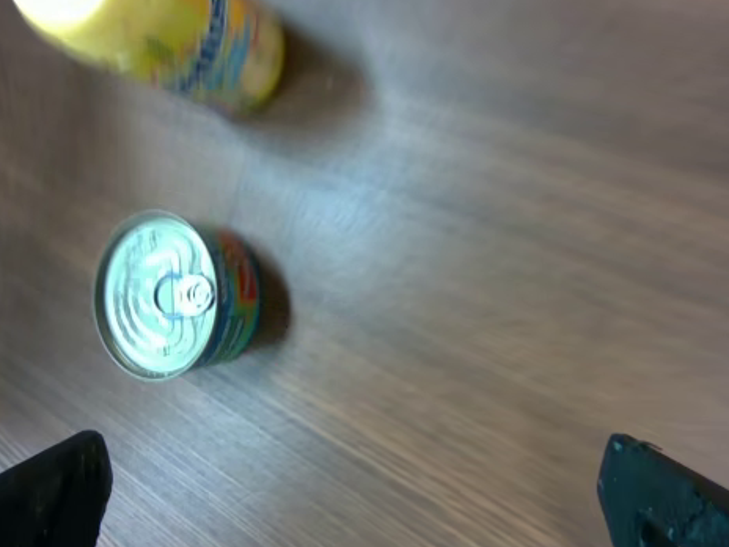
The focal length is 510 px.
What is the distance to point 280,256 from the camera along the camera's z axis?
23.7 cm

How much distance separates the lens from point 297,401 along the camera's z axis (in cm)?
23.2

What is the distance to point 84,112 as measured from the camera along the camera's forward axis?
293 millimetres

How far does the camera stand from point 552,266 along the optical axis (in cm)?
19.0

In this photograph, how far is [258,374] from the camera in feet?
0.790

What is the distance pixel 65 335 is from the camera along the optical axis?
0.295 meters

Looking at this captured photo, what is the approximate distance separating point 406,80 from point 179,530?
0.803 ft

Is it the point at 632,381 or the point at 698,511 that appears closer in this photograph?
the point at 698,511

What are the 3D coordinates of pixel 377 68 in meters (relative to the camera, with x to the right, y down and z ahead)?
(0.006, -0.089, 0.220)

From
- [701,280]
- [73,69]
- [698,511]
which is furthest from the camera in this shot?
[73,69]

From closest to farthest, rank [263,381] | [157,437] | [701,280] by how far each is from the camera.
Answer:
[701,280] < [263,381] < [157,437]

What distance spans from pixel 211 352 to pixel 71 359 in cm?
12.9

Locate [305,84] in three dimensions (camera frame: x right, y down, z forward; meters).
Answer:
(-0.027, -0.088, 0.234)

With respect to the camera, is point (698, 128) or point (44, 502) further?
point (698, 128)

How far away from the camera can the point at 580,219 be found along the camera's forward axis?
187mm

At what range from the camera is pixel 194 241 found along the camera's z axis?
0.718ft

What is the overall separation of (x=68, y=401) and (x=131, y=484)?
0.065 m

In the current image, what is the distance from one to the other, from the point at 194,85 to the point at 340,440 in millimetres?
162

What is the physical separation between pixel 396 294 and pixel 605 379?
8.4 cm

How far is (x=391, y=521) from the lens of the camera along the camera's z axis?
0.700ft

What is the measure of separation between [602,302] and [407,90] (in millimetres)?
115

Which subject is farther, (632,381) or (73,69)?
(73,69)

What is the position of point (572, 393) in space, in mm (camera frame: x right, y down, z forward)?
(76, 44, 187)
